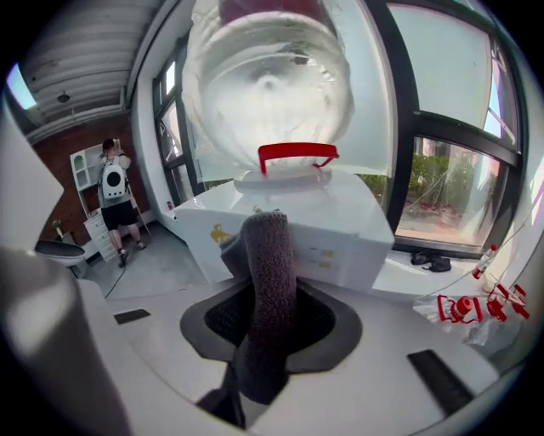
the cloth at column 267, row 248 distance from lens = 7.8 cm
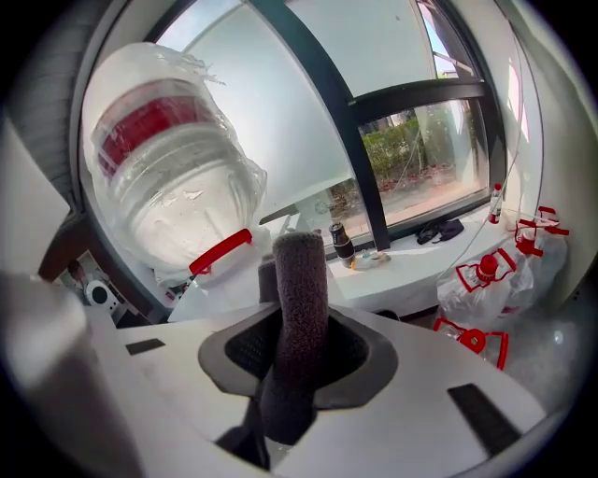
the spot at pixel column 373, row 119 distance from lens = 43.8 cm
